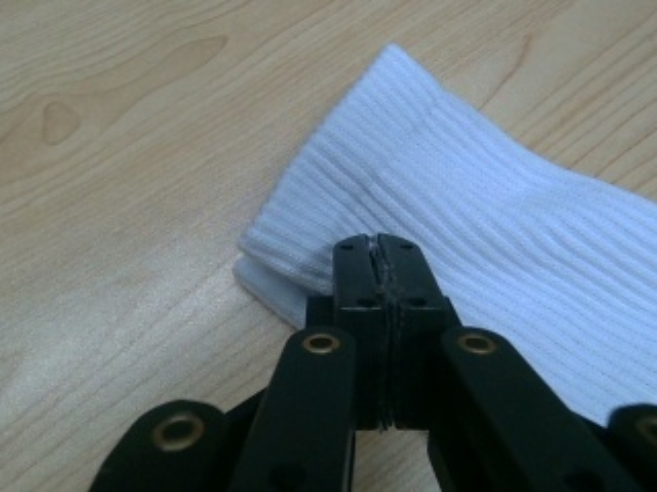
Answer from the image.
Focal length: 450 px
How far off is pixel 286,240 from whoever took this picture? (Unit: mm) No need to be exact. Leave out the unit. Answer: 100
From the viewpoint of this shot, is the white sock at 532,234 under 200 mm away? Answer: yep
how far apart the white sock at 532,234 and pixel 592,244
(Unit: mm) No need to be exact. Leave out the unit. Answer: 13
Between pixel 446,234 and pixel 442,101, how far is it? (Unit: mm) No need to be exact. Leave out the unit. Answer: 41
